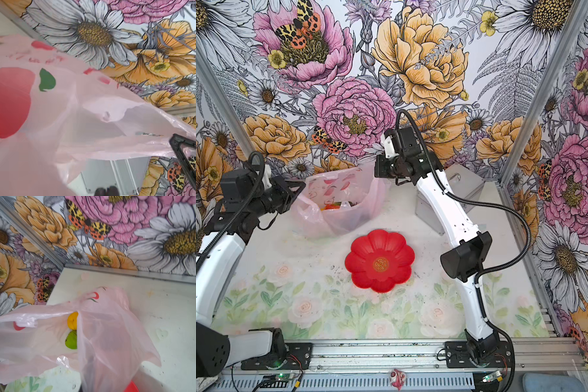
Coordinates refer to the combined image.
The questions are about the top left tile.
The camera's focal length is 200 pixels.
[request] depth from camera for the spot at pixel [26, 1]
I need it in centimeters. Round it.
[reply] 48
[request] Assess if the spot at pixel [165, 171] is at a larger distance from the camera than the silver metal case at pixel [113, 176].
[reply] yes
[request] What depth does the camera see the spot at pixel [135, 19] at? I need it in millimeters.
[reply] 497
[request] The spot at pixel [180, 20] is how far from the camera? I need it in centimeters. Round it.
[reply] 49
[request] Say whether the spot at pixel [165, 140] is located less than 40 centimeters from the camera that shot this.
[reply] yes
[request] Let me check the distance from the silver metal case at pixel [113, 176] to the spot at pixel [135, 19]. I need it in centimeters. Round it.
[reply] 39
